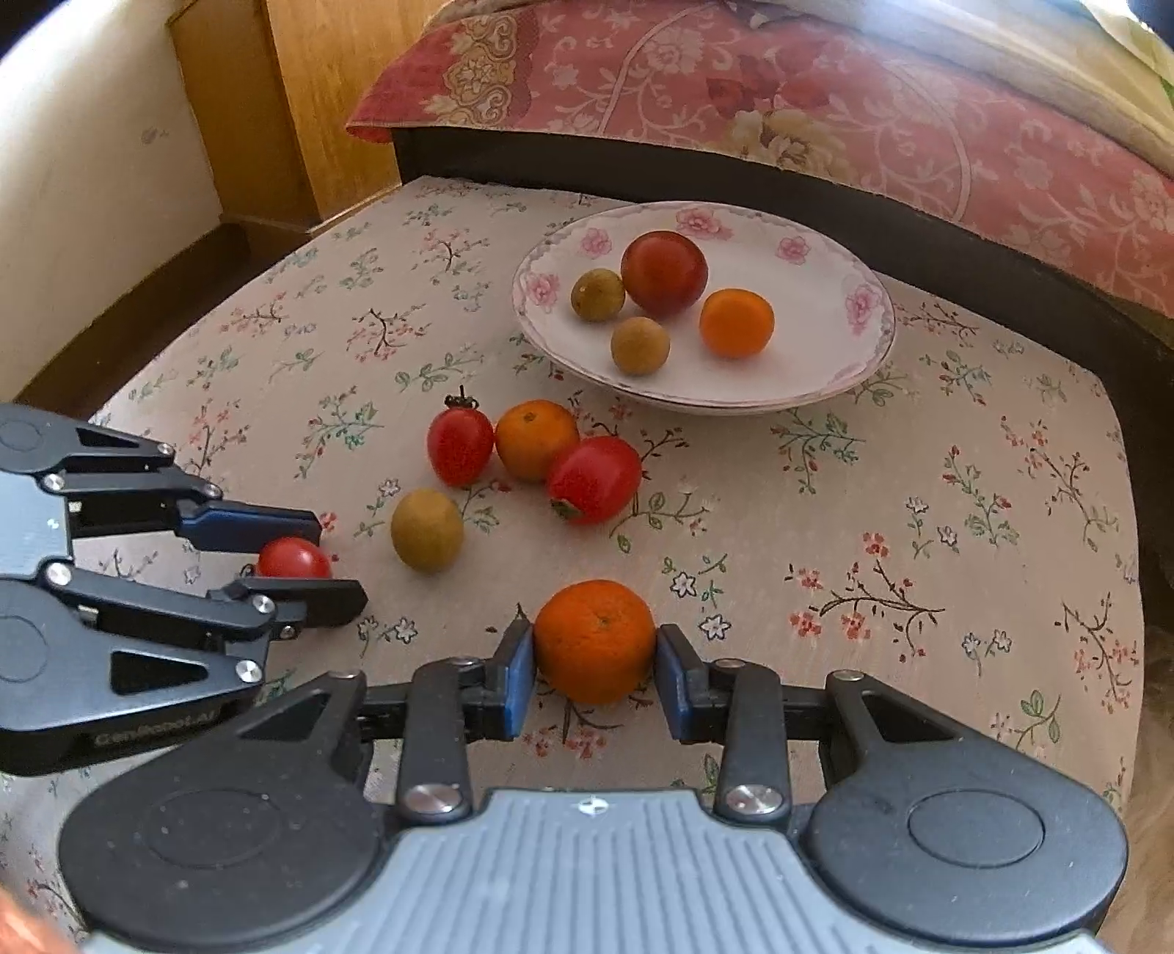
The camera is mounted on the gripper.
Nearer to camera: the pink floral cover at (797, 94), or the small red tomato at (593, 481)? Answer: small red tomato
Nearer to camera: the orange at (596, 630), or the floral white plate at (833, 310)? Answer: orange
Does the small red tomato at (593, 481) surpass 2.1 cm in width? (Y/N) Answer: Y.
